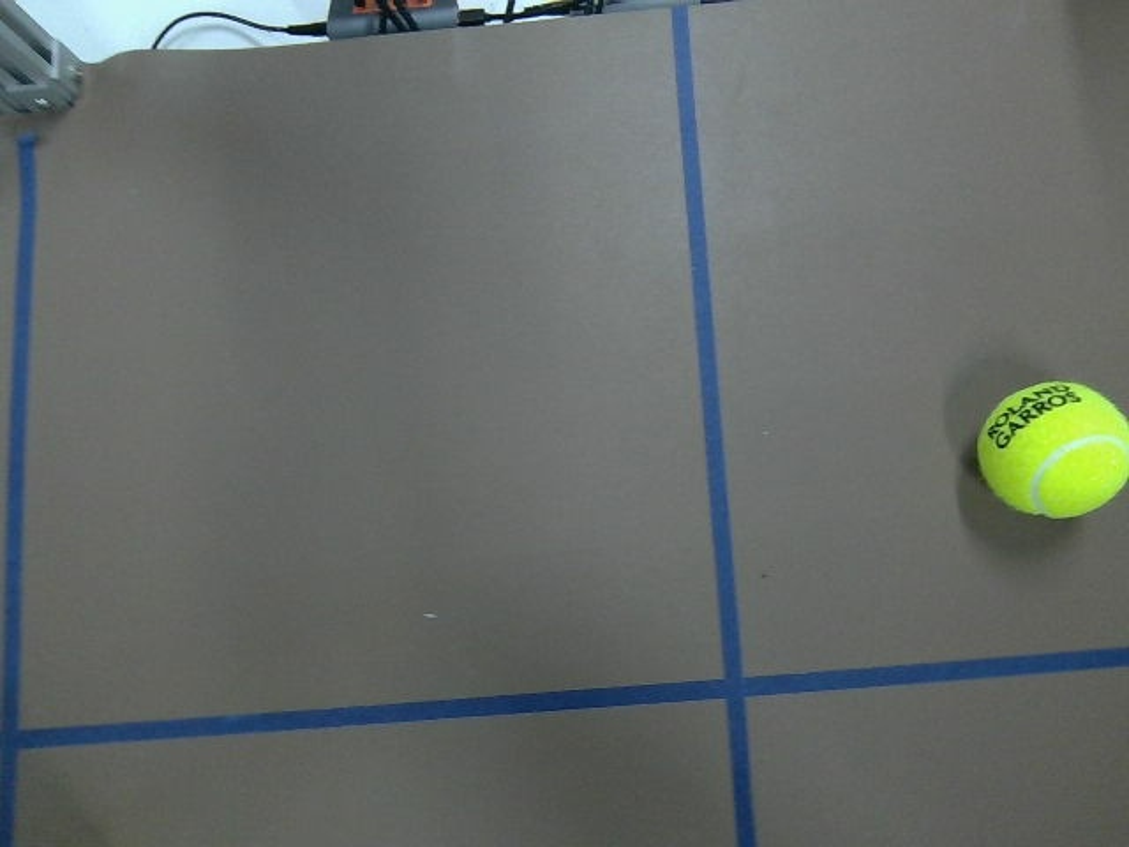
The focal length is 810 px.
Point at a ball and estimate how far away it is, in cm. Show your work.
Position in the image: (1054, 450)
Endpoints: (1052, 382), (1052, 517)
Span in the image = 517 - 382 = 135 px
Actual span ~ 6.8 cm
Depth = focal length * actual span / span in the image = 810 * 6.8 / 135 = 40.8 cm
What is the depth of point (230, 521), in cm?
45.7
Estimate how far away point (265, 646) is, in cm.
44.6
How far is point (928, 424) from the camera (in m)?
0.452
